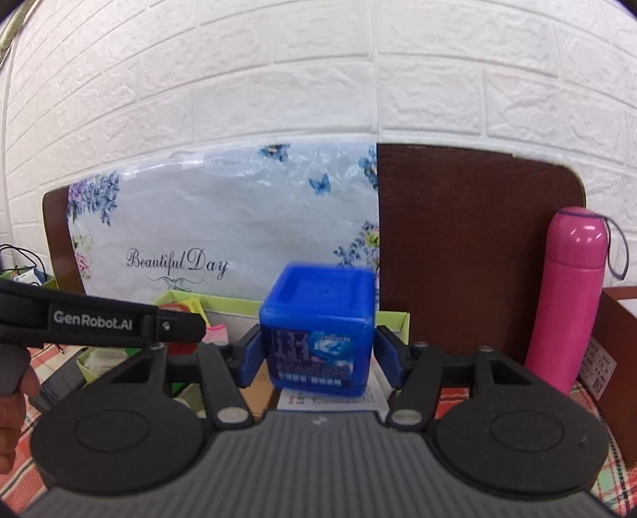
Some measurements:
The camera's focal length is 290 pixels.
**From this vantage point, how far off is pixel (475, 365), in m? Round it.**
Approx. 0.08 m

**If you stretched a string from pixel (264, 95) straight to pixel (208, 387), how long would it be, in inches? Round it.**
Approx. 11 in

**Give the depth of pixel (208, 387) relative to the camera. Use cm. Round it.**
Approx. 7 cm

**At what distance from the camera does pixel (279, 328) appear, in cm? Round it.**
Approx. 13 cm

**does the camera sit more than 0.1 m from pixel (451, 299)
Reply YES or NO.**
YES

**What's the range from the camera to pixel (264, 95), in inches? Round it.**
Approx. 10 in

